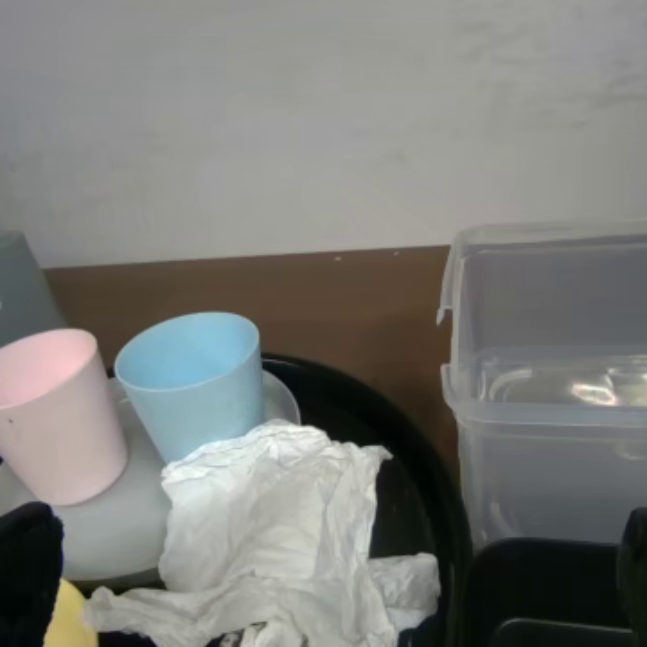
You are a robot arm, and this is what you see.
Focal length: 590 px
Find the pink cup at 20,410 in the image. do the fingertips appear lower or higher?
lower
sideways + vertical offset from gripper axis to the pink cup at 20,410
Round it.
left 6 inches and down 4 inches
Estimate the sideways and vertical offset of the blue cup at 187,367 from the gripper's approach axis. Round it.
left 4 inches and down 4 inches
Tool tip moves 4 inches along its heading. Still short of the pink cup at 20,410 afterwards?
yes
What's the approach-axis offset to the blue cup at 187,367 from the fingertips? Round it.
9 inches
